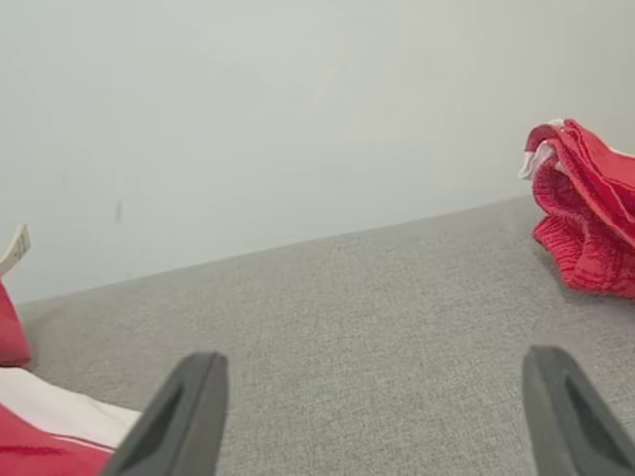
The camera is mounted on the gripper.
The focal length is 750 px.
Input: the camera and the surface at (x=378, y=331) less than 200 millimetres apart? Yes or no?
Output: no
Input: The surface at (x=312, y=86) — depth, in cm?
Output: 61 centimetres
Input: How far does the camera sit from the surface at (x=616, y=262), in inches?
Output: 12 inches
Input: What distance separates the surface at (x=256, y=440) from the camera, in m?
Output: 0.28 metres
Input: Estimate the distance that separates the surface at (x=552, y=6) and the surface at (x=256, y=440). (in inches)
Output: 18 inches
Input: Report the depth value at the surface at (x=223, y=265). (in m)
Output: 0.46 metres
